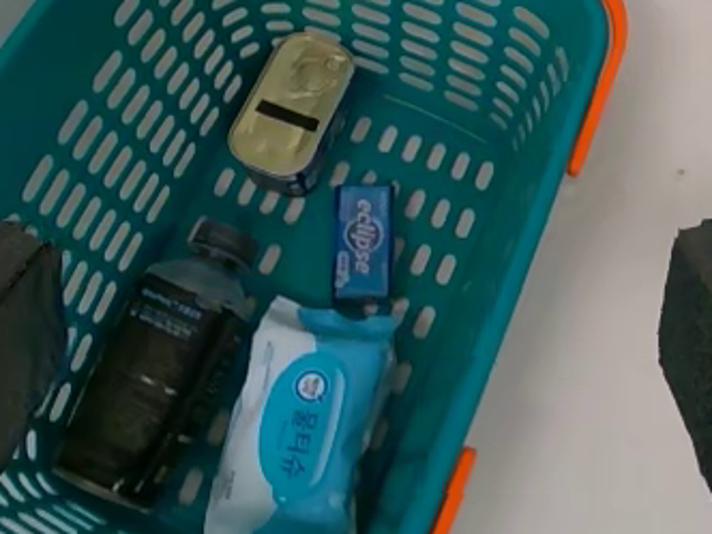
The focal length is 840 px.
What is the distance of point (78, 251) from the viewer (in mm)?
486

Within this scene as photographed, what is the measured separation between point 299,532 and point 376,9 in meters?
0.30

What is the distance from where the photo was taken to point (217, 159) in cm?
57.6

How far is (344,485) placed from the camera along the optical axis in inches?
18.44

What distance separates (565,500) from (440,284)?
0.646 ft

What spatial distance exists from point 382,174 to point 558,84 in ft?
0.56

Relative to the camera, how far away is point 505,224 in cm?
41.5

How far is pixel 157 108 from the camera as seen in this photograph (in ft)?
1.64

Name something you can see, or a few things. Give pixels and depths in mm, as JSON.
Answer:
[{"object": "teal basket", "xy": [496, 316], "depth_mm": 338}, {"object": "coffee bottle", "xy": [153, 380], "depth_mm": 477}, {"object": "small blue rectangular box", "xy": [361, 241], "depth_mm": 535}]

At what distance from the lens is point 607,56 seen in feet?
1.21

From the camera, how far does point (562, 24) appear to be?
41.9 cm

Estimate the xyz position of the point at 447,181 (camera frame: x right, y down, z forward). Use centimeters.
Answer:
(6.2, -5.9, 56.7)

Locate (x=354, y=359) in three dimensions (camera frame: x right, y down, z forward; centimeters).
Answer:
(0.0, 5.1, 48.8)

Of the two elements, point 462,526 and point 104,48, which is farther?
point 104,48

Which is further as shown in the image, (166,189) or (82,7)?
(166,189)

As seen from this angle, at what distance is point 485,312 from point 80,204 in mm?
243

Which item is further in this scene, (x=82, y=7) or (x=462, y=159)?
(x=462, y=159)

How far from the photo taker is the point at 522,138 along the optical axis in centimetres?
50.8
